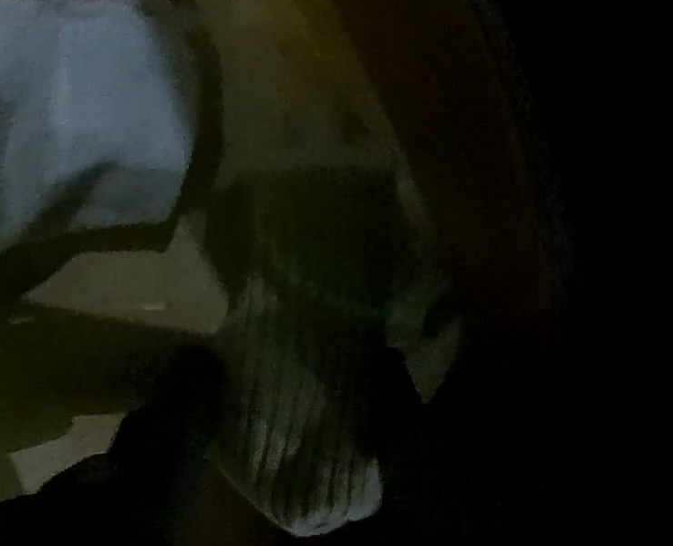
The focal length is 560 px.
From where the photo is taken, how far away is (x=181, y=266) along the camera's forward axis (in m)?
0.119

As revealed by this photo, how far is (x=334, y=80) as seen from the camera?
15.9 centimetres

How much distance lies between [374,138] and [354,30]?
34 mm

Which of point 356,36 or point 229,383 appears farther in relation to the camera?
point 356,36

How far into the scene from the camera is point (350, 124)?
0.163 m

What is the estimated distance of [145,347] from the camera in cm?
11.2

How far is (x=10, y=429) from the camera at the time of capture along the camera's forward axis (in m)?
0.089

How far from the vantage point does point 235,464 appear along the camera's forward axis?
11.5 cm

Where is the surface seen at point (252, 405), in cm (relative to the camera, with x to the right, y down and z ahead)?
(-1.8, 2.9, 11.9)

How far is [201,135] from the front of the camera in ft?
0.405

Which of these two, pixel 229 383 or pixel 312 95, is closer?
pixel 229 383

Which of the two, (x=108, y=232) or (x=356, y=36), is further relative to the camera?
(x=356, y=36)

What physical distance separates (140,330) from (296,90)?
3.07 inches

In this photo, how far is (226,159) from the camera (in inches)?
5.09

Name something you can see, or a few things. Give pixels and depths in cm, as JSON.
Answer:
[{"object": "smaller grey-green ribbed roll", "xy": [301, 405], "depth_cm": 11.9}]

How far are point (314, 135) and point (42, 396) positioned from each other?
0.097m

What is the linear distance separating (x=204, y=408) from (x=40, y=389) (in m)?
0.035

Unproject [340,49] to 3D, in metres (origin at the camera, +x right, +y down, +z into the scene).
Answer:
(0.002, -0.066, 0.158)
